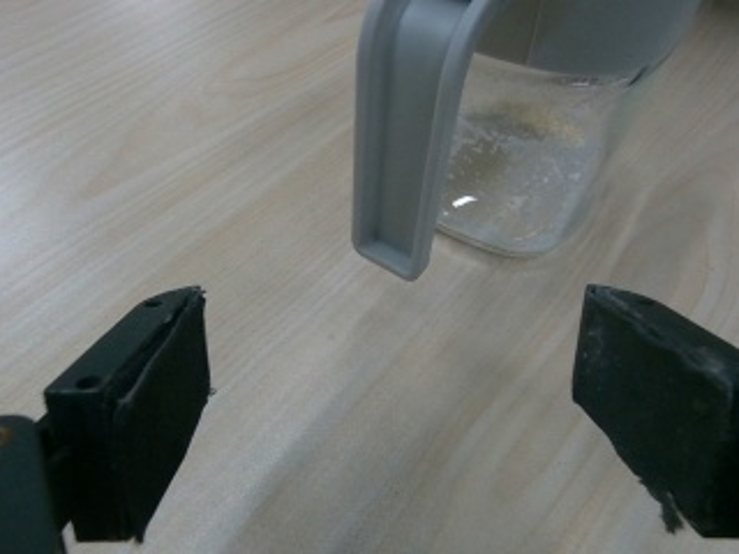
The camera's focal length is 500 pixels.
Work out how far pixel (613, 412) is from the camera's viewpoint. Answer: 0.087m
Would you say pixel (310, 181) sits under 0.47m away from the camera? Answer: yep
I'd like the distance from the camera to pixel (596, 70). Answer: 0.112m
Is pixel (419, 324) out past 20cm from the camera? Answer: nope
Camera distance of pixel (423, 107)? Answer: 0.103m
